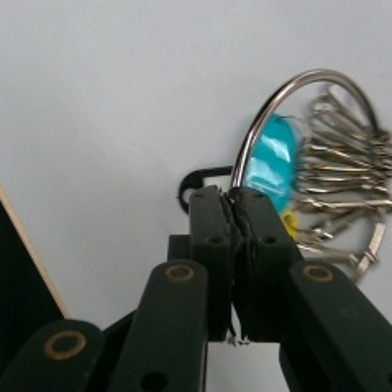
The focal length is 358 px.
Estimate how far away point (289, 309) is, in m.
0.076
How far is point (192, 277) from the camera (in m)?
0.072
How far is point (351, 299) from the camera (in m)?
0.064
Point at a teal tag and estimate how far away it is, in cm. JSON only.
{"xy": [267, 160], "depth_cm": 14.9}
